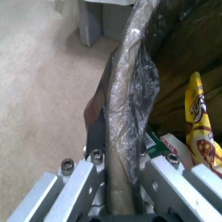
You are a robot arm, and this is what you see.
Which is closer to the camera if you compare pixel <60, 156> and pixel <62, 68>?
pixel <60, 156>
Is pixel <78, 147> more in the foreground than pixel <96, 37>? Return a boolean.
true
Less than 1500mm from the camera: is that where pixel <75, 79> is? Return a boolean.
true
